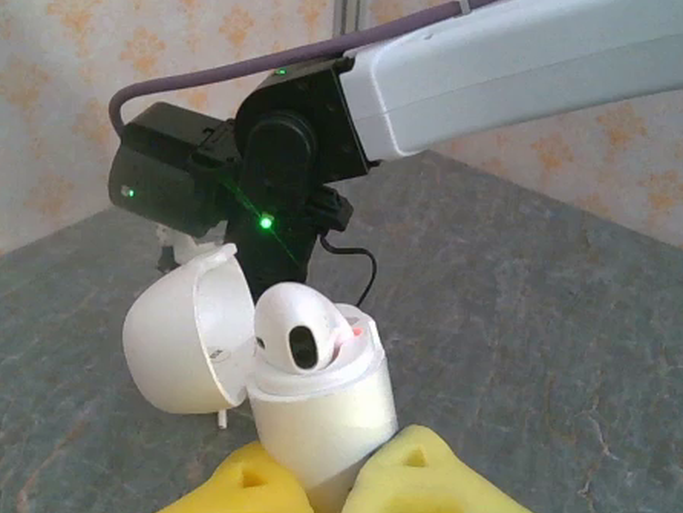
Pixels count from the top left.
The picture puts point 522,170 at a depth of 83.8 centimeters.
The picture puts point 14,204 at a depth of 61.3 centimeters.
The picture puts point 9,153 at a depth of 58.8 centimeters.
The picture puts point 343,368 at a depth of 8.1 centimeters.
The picture puts point 389,501 at a depth of 6.9 centimeters.
The picture puts point 20,52 at a depth of 55.8 centimeters.
The estimated depth of point 149,262 from the camera is 61.3 centimeters.
